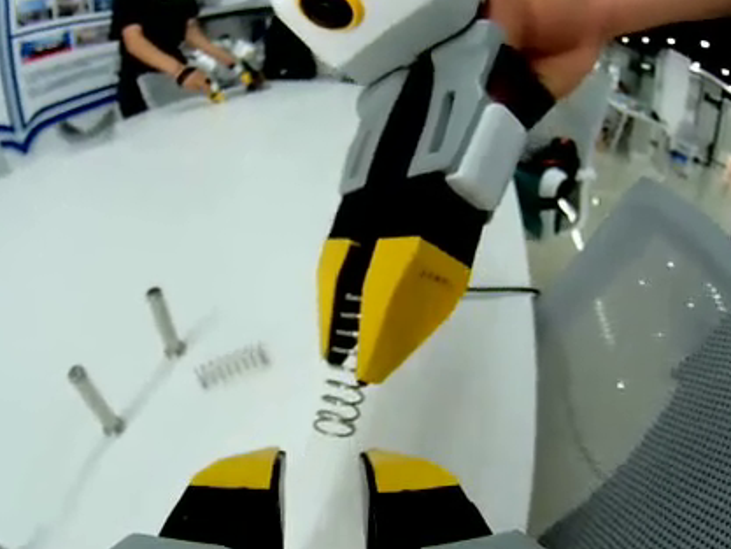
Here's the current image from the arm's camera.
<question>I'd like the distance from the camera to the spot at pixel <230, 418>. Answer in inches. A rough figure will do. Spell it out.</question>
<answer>Eight inches.</answer>
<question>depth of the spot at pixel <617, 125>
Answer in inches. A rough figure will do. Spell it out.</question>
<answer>One hundred thirty-nine inches.</answer>
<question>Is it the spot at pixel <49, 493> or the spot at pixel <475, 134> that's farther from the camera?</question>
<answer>The spot at pixel <49, 493>.</answer>
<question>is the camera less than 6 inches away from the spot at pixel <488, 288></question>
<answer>No.</answer>
